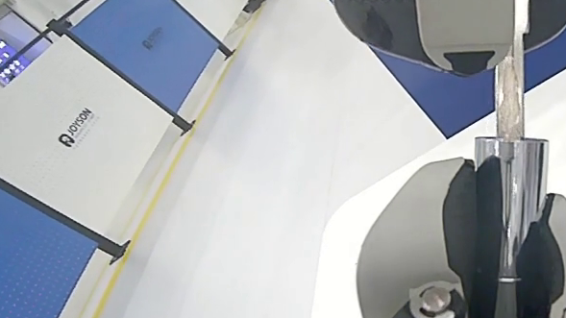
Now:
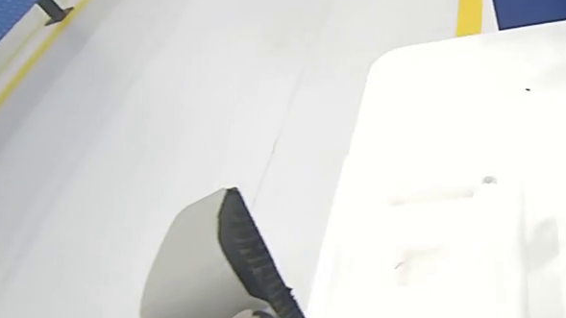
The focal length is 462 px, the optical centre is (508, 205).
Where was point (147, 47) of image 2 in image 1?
[193, 255]
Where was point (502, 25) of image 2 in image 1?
[447, 134]
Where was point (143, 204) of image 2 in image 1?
out of view
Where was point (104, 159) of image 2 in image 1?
out of view
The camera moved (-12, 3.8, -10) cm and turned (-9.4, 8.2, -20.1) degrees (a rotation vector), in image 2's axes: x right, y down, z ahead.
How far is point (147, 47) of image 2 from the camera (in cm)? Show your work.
Match in image 1: (193, 255)
Lens distortion: too large to triangulate
Depth by eye: about 214.0 cm
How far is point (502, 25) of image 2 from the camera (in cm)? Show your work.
Match in image 1: (447, 134)
Lens distortion: small
Without the rotation = (447, 134) rotated by (9.4, -8.2, 20.1) degrees = (419, 22)
Disparity in x = 419 - 502 = -83 px
Pixels from centre = 419 - 508 = -89 px
Depth = (focal length * move right - pixels from centre * move ahead) / disparity = (462 * (-12) - (-89) * (-10)) / (-83) = (-5544 - 890) / (-83) = -6434 / (-83) = 77.5 cm
